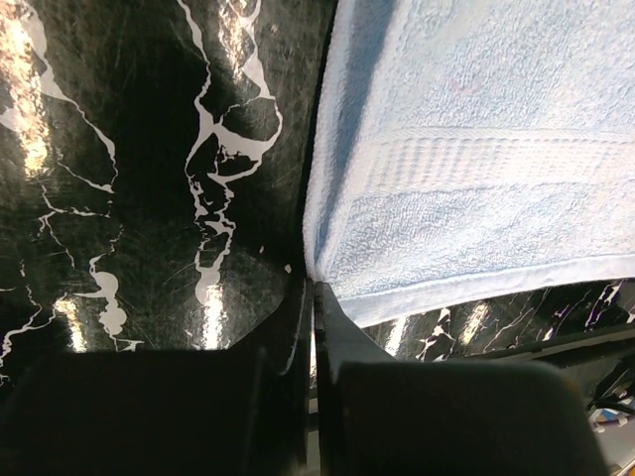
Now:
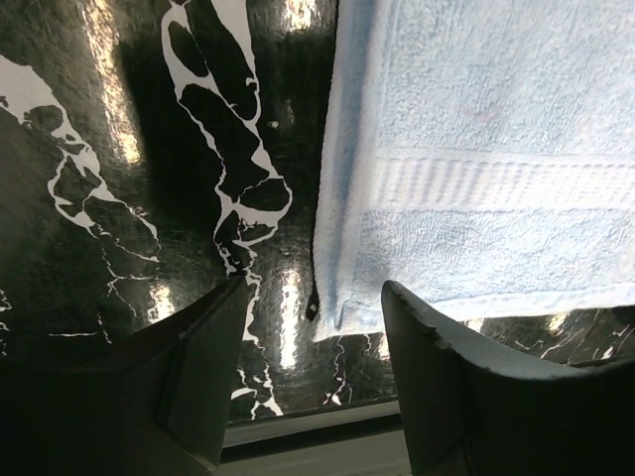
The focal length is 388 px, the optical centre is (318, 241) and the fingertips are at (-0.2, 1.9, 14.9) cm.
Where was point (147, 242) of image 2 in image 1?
[100, 163]
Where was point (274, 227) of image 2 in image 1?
[257, 161]
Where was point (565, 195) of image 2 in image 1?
[536, 170]
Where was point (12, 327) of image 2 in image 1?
out of view
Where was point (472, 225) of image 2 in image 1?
[456, 204]
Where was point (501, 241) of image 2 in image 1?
[480, 219]
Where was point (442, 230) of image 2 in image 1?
[427, 212]
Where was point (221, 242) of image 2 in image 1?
[194, 174]
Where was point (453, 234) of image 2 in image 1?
[438, 215]
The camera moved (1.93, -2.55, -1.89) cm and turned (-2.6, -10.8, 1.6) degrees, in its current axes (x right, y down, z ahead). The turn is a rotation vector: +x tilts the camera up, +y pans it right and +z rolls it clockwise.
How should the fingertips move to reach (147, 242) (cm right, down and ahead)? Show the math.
Match in image 1: (100, 163)
Lens distortion: small
Corrected for the turn = (100, 163) rotated by (2.6, 10.8, -1.6) degrees = (184, 156)
Shift in y = 156 - 242 = -86 px
Pixels from centre = 156 - 241 = -85 px
Depth = (focal length * move down - pixels from centre * move ahead) / shift = (388 * (-2.55) - (-85) * (-1.89)) / (-86) = (-989.4 - 160.65) / (-86) = -1150.05 / (-86) = 13.4 cm
Right of the camera = (x - centre x) * depth / focal length = (147 - 318) * 13.4 / 388 = -5.9 cm
Down from the camera = (y - centre y) * depth / focal length = (242 - 241) * 13.4 / 388 = 0.0 cm
Offset = (right, down, depth) - fingertips = (-5.9, 0.0, 13.4) - (-0.2, 1.9, 14.9) = (-5.7, -1.9, -1.5) cm
Between the fingers? no
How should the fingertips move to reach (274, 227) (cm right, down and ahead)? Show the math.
Match in image 1: (257, 161)
Lens distortion: small
Corrected for the turn = (257, 161) rotated by (2.6, 10.8, -1.6) degrees = (328, 144)
Shift in y = 144 - 227 = -83 px
Pixels from centre = 144 - 241 = -97 px
Depth = (focal length * move down - pixels from centre * move ahead) / shift = (388 * (-2.55) - (-97) * (-1.89)) / (-83) = (-989.4 - 183.33) / (-83) = -1172.73 / (-83) = 14.1 cm
Right of the camera = (x - centre x) * depth / focal length = (274 - 318) * 14.1 / 388 = -1.6 cm
Down from the camera = (y - centre y) * depth / focal length = (227 - 241) * 14.1 / 388 = -0.5 cm
Offset = (right, down, depth) - fingertips = (-1.6, -0.5, 14.1) - (-0.2, 1.9, 14.9) = (-1.4, -2.4, -0.8) cm
Between the fingers? no
